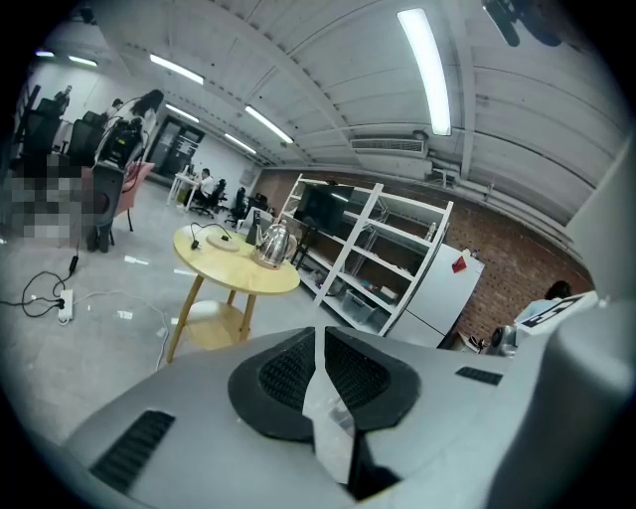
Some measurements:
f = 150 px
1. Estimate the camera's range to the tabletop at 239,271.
49 centimeters
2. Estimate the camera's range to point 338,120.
201 centimeters
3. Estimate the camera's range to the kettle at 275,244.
65 centimeters
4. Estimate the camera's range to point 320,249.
321 centimeters
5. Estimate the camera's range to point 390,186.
254 centimeters
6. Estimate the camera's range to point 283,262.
84 centimeters
